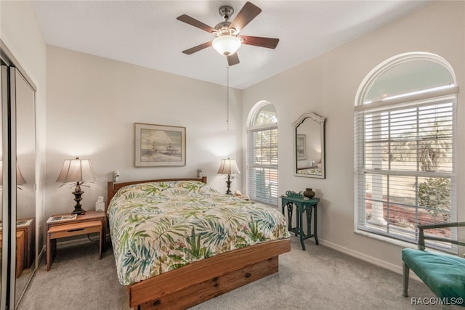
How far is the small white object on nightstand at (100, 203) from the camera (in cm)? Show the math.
Opposite edges: (99, 195), (99, 211)
Actual size: about 22.7 cm
Apparent size = 211 - 195 = 16 px
Focal length: about 220 px
Distance = focal length * actual size / apparent size = 220 * 22.7 / 16 = 312.1 cm
